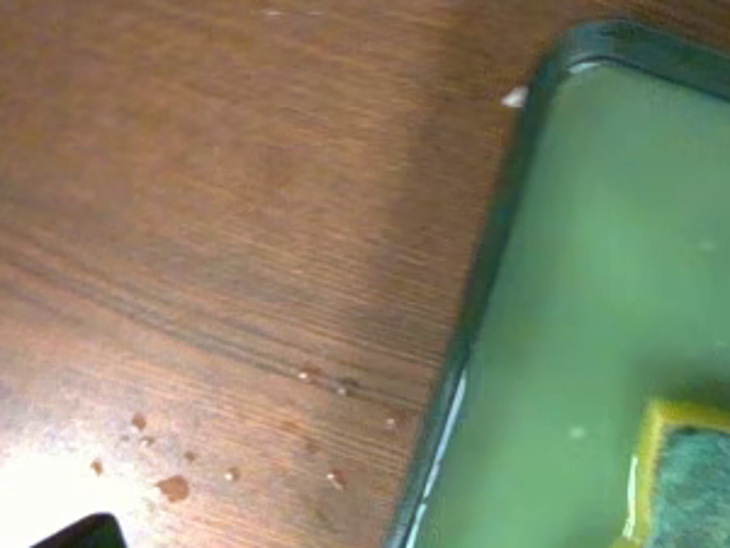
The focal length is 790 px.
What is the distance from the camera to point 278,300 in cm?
30.5

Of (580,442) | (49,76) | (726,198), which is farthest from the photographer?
(49,76)

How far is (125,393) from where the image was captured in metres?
0.324

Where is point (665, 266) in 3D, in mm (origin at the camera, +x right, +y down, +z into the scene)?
(105, -3, 264)

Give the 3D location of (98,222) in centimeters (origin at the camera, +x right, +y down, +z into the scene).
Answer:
(-9.6, -1.9, 31.8)

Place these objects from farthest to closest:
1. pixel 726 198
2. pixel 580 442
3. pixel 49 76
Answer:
1. pixel 49 76
2. pixel 580 442
3. pixel 726 198

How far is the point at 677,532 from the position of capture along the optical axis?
0.821ft

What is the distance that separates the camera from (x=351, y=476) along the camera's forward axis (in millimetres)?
306

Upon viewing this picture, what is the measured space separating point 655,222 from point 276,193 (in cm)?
13.7

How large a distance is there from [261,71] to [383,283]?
0.088 metres

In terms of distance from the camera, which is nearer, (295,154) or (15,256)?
(295,154)

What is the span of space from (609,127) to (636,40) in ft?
0.125

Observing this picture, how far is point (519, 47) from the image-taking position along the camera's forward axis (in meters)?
0.273

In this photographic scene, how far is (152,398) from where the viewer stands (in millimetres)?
321

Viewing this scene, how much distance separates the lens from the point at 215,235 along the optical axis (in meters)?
0.308

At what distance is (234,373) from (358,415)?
49mm

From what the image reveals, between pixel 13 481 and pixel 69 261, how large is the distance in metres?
0.091

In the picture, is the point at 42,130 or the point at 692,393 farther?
the point at 42,130

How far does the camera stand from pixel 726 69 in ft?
0.746

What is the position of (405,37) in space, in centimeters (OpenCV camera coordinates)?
(1.5, -8.3, 28.2)

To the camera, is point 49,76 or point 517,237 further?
point 49,76

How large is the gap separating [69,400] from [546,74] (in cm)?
21.8

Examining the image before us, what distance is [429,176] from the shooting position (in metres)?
0.286
